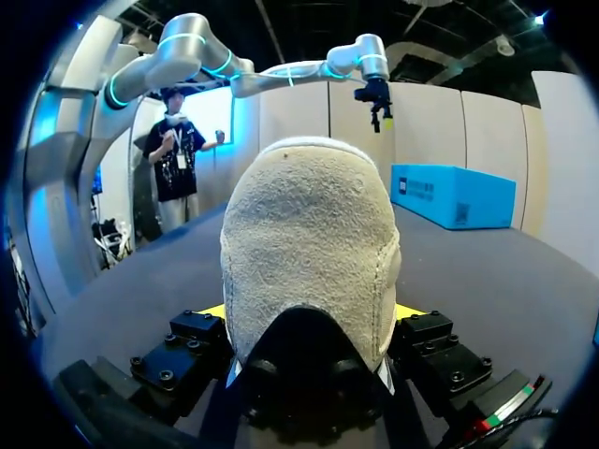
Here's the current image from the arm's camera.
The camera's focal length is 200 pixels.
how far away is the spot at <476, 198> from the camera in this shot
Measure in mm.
338 mm, roughly.
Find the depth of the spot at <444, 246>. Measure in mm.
Looks like 281 mm.
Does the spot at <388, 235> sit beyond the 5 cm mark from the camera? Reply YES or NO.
YES
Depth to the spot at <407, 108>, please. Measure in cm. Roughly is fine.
I'd say 156 cm.
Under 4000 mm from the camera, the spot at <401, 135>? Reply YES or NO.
YES
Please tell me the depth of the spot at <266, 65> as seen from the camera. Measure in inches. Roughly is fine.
Roughly 135 in from the viewpoint.
